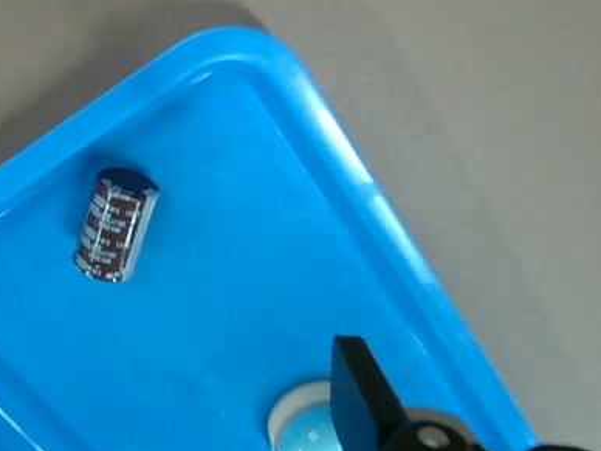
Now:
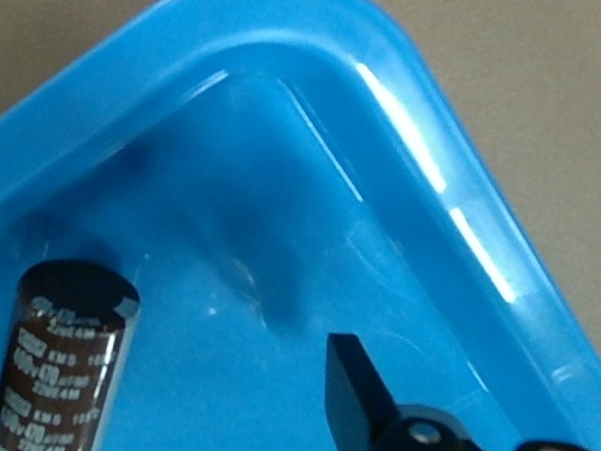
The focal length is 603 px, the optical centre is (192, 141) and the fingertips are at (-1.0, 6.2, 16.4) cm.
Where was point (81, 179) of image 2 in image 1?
[127, 128]
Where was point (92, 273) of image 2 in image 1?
[133, 175]
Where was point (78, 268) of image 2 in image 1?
[122, 171]
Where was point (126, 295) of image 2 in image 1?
[150, 187]
